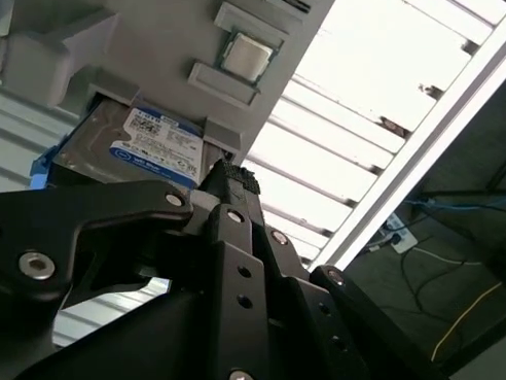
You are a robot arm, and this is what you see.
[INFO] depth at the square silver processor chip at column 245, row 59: 31.5 centimetres
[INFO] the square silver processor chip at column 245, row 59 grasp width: 3.4 centimetres
